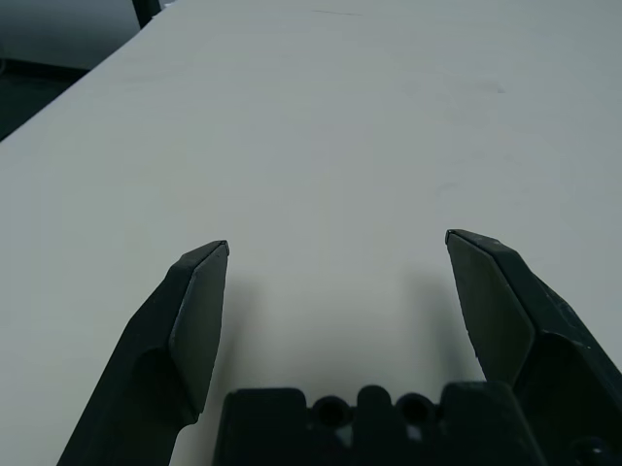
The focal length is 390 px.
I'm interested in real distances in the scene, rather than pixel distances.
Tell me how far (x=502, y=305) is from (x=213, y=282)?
0.075 m

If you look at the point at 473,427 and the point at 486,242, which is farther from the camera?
the point at 486,242

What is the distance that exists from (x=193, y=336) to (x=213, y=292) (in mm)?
19

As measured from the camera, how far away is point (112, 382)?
0.069 metres

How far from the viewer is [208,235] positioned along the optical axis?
0.164 meters

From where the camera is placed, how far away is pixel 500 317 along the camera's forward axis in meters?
0.090

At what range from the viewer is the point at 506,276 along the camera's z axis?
0.091 metres

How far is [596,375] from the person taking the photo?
0.066 meters

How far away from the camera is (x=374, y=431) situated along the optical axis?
0.190ft

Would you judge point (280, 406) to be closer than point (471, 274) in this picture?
Yes

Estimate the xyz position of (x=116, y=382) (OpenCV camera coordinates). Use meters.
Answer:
(-0.035, 0.027, 0.069)

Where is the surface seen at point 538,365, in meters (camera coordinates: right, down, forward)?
(0.046, 0.026, 0.077)

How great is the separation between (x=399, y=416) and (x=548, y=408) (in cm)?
3.9

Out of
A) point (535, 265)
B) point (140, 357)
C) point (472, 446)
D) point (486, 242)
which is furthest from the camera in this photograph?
point (535, 265)

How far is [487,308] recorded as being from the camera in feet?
0.318

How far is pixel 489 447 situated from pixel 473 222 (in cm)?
13.3

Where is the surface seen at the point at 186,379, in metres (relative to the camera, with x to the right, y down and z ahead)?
(-0.027, 0.031, 0.082)

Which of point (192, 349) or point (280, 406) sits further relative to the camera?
point (192, 349)

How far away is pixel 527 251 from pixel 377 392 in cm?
12.8

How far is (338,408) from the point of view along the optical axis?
63 mm

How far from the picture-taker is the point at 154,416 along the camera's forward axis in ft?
0.253

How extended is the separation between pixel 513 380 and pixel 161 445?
0.076 m

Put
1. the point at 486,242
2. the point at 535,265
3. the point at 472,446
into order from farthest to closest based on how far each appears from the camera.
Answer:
1. the point at 535,265
2. the point at 486,242
3. the point at 472,446
